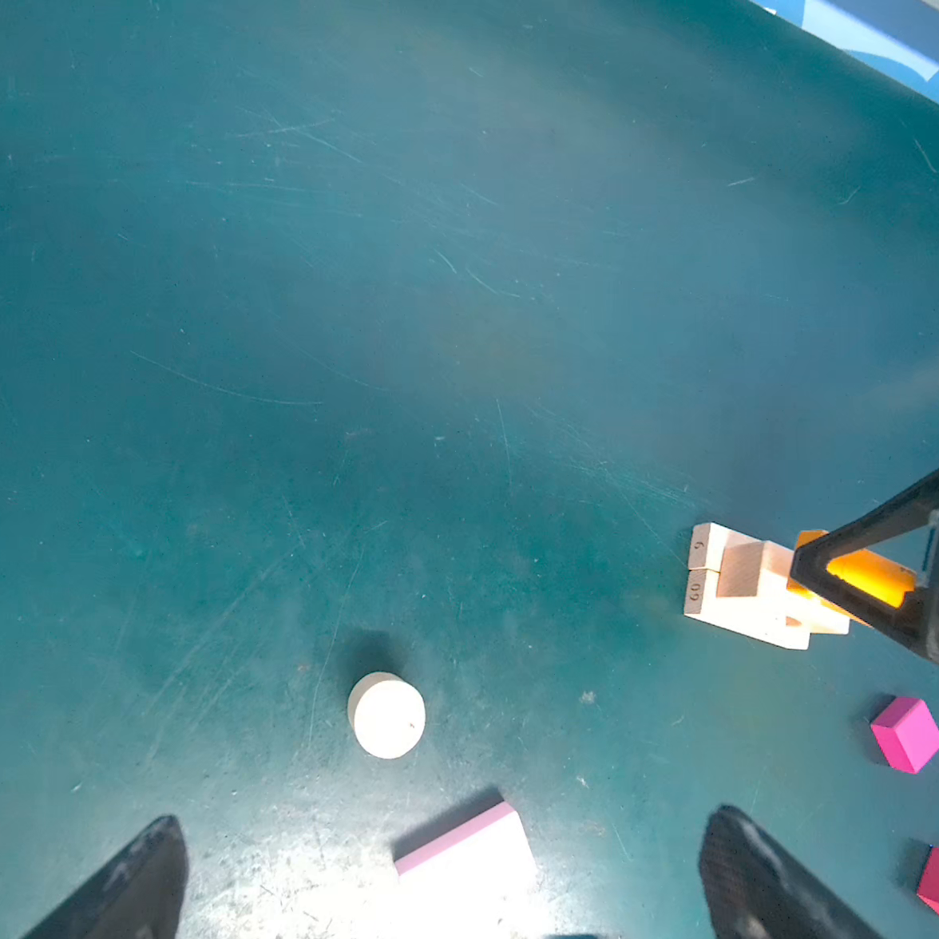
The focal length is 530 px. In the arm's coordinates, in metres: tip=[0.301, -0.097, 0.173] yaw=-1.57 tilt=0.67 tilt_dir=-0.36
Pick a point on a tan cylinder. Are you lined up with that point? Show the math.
Tan cylinder: pixel (386, 716)
Where the gripper would land if lowered vertically: (344, 710)
Gap right in the picture ~ 0.016 m
Gap up in the picture ~ -0.001 m
Picture right, in the arm's axes = (cos(yaw), sin(yaw)) = (cos(-1.57), sin(-1.57)) = (0.001, -1.000)
Picture up, in the arm's axes = (-sin(yaw), cos(yaw)) = (1.000, 0.001)
Move = gap right * picture right + gap up * picture up = 0.016 * (0.001, -1.000) + (-0.001) * (1.000, 0.001) = (-0.001, -0.016) m
Target = tip + move = (0.301, -0.097) + (-0.001, -0.016) = (0.300, -0.113) m
Distance to move = sqrt((-0.001)**2 + (-0.016)**2) = 0.016 m
Lined up (within 0.02 m)? 0.016 < 0.02, so yes
